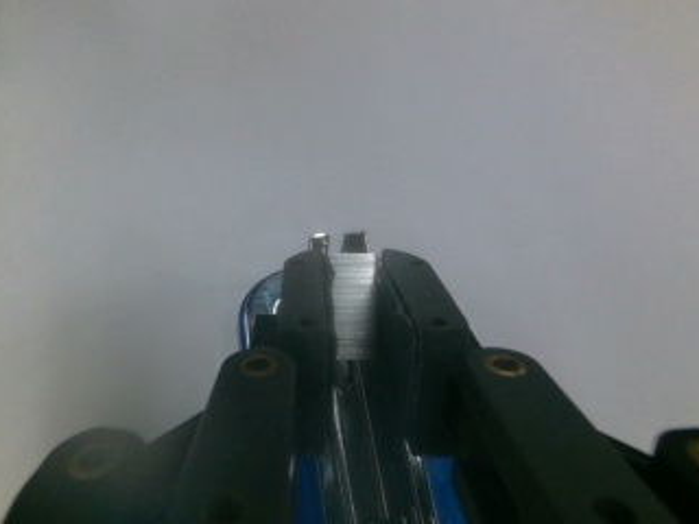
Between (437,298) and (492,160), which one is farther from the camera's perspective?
(492,160)

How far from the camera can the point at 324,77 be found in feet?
0.663

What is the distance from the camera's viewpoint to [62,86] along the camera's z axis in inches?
7.49

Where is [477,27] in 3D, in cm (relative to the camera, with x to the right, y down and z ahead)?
(5.9, -10.9, 22.4)

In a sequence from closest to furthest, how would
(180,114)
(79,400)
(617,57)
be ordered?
1. (79,400)
2. (180,114)
3. (617,57)

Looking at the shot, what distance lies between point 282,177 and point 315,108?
0.038 metres

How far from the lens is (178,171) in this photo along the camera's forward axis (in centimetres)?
17.4

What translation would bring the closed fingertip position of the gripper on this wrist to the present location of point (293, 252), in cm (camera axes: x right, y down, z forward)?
(-1.8, -1.0, 4.9)

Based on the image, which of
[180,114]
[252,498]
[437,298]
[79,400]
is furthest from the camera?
[180,114]

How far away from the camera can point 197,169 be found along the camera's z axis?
17.5 cm

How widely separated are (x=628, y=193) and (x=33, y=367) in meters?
0.213

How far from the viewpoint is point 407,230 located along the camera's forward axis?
0.170m

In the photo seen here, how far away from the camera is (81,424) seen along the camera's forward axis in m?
0.130

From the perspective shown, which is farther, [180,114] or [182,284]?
[180,114]

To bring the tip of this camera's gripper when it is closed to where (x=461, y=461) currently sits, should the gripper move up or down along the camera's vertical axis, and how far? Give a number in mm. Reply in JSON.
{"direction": "down", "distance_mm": 23}

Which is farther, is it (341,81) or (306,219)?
(341,81)

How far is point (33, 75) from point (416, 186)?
16.9 cm

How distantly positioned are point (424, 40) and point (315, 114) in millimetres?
68

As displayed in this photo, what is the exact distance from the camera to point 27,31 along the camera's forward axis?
0.204 metres

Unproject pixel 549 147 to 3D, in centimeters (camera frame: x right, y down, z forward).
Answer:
(7.8, -4.5, 19.2)

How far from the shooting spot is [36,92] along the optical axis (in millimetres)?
188

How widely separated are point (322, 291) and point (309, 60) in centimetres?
15.4

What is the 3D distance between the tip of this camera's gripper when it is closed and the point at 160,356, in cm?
6.8

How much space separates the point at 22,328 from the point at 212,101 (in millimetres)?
111

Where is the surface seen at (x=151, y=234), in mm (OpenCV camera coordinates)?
(-69, -10, 161)

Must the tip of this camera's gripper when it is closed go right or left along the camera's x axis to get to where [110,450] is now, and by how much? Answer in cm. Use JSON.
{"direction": "left", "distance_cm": 2.9}

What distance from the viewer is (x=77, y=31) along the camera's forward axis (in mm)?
206
